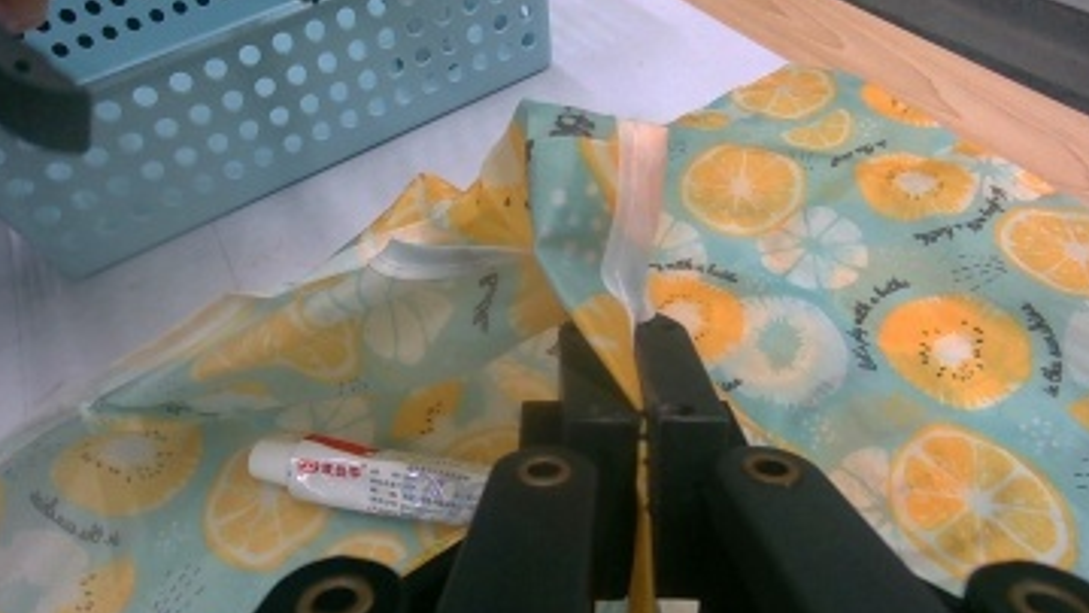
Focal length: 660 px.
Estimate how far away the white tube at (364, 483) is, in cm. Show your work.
Real span ≈ 2.0 cm
Endpoints: (359, 512), (371, 450)
Span in pixels = √((371 − 359)² + (512 − 450)²) = 63 px
Distance = focal length × real span / span in pixels = 660 × 2.0 / 63 = 21.0 cm
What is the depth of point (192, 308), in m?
0.29
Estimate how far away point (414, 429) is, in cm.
23.8
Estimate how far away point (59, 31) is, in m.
0.39
